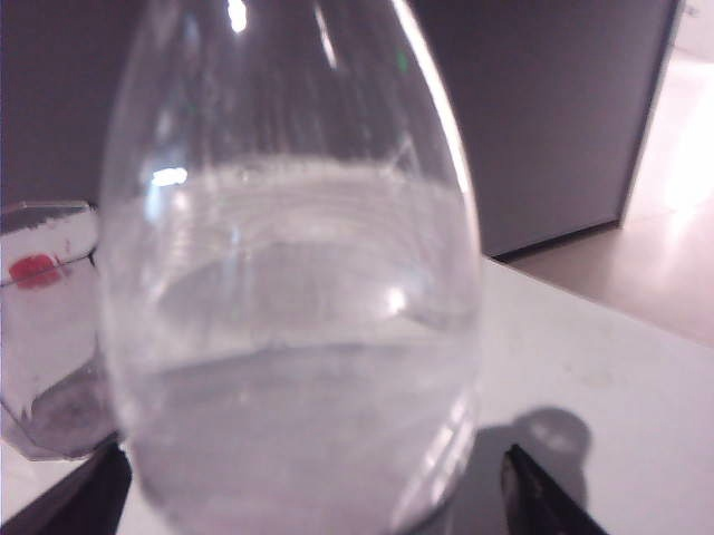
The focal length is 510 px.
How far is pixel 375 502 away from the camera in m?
0.224

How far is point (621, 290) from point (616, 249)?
1.027ft

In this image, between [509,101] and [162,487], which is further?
[509,101]

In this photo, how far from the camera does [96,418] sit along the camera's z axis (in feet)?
0.797

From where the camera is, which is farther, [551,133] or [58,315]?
[551,133]

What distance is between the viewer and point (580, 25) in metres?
1.573

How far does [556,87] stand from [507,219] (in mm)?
452

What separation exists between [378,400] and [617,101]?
1893 millimetres

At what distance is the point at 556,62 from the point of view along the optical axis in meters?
1.589

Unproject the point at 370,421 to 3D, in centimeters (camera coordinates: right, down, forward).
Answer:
(0.4, 8.1, 26.3)

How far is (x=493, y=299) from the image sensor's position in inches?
14.59

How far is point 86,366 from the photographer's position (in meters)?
0.229

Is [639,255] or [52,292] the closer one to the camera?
[52,292]

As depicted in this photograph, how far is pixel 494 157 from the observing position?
64.54 inches

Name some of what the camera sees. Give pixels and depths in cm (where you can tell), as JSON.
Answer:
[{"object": "shoulder", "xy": [290, 333]}, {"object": "bottle", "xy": [312, 479], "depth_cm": 23.3}]

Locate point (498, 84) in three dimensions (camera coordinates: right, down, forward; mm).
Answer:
(400, -540, 1512)

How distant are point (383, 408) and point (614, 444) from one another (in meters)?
0.116

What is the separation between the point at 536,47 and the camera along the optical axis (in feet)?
4.996
